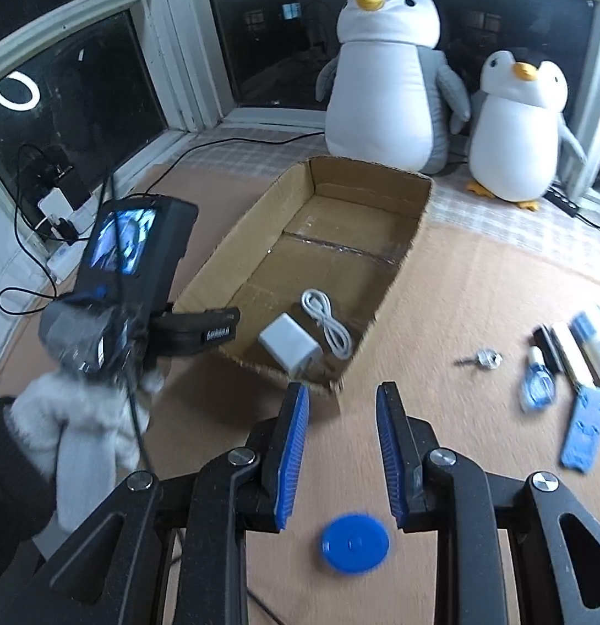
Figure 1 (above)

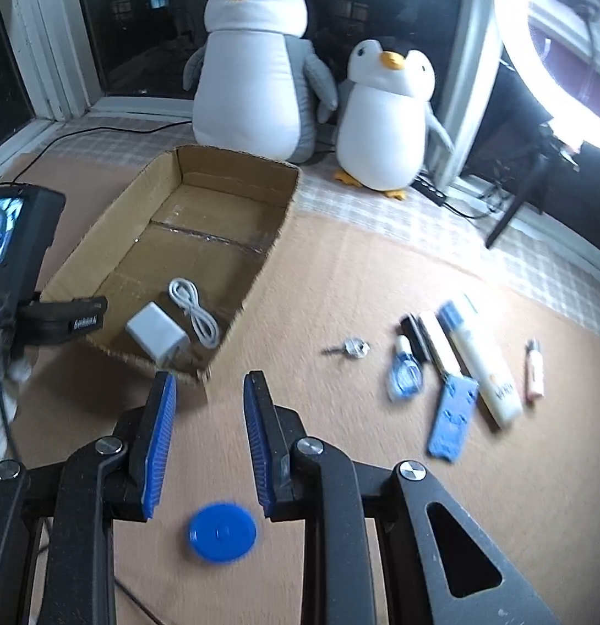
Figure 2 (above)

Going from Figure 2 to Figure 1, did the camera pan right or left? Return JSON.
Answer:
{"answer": "left"}
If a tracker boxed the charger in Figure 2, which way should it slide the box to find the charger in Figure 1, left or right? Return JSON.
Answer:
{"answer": "right"}
